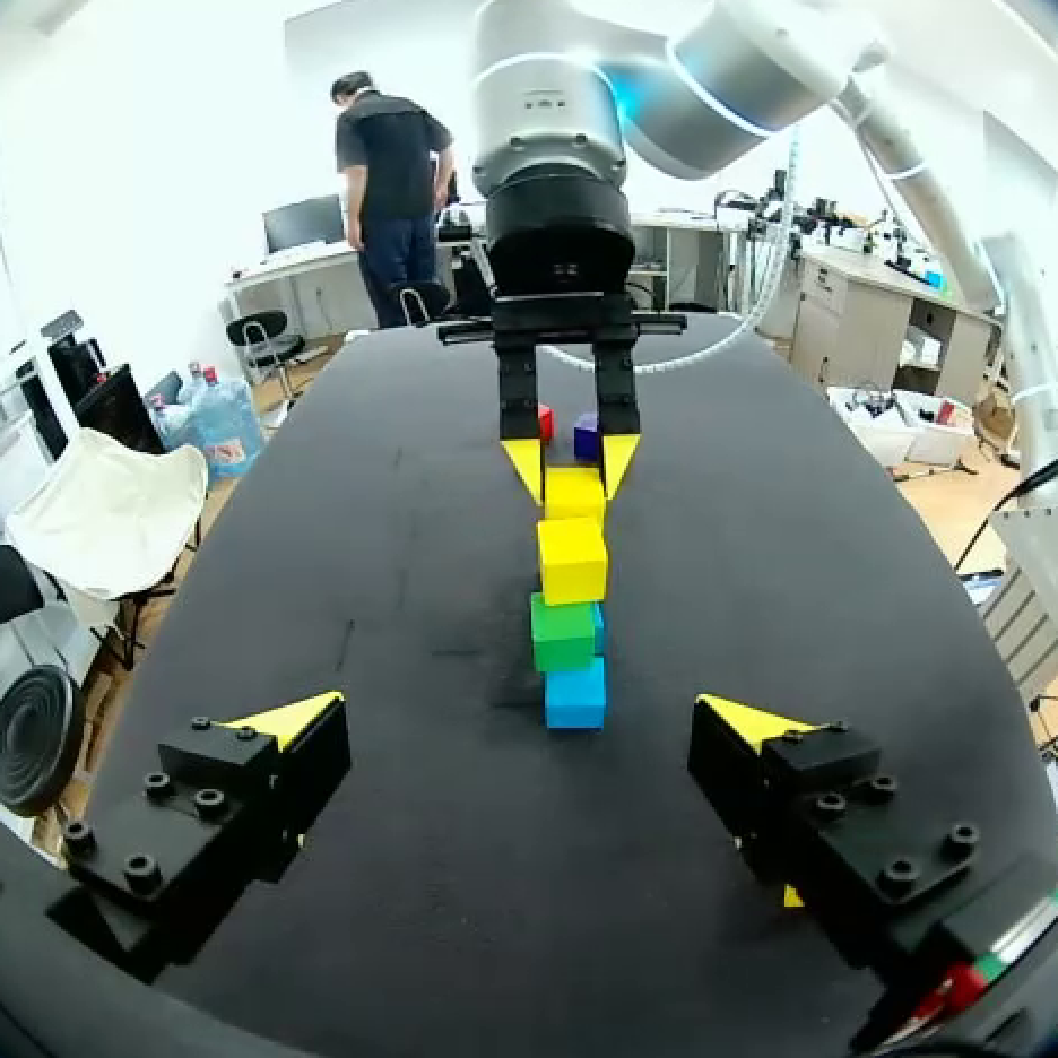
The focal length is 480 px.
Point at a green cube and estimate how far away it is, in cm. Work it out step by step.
Location: (564, 629)
Endpoints: (532, 632), (593, 632)
Span in the image = 593 − 532 = 61 px
Physical span ≈ 2.9 cm
Depth = focal length × physical span ÷ span in the image = 480 × 2.9 ÷ 61 = 22.8 cm
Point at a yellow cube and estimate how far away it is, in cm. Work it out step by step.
Location: (573, 545)
Endpoints: (570, 518), (577, 602)
Span in the image = √((577 − 570)² + (602 − 518)²) = 84 px
Physical span ≈ 4.1 cm
Depth = focal length × physical span ÷ span in the image = 480 × 4.1 ÷ 84 = 23.4 cm
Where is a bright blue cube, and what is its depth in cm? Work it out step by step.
Location: (573, 692)
Endpoints: (545, 692), (604, 692)
Span in the image = 604 − 545 = 59 px
Physical span ≈ 3.0 cm
Depth = focal length × physical span ÷ span in the image = 480 × 3.0 ÷ 59 = 24.4 cm
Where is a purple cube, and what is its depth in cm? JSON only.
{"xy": [582, 437], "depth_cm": 41.7}
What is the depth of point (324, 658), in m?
0.290
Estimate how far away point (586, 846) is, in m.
0.196
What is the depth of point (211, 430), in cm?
171.4
